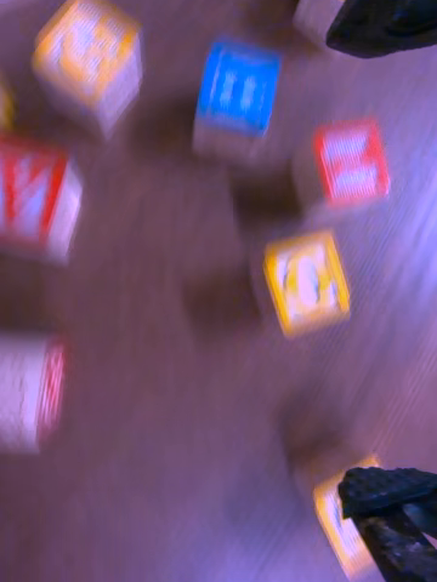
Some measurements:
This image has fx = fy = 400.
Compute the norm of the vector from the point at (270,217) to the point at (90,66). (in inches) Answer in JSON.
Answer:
{"result_in": 4.1}
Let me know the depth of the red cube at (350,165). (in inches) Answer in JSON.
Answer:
{"result_in": 6.6}
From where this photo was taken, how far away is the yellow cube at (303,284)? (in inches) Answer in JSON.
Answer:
{"result_in": 6.6}
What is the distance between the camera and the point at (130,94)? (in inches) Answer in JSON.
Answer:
{"result_in": 7.3}
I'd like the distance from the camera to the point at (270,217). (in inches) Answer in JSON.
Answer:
{"result_in": 7.5}
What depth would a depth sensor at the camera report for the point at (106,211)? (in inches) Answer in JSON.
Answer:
{"result_in": 7.2}
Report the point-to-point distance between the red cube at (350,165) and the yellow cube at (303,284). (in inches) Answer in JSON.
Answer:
{"result_in": 2.2}
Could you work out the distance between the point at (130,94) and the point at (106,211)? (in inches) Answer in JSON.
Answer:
{"result_in": 2.3}
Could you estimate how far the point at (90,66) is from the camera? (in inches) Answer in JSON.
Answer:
{"result_in": 6.5}
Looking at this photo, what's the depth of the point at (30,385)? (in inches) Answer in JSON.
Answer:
{"result_in": 6.4}
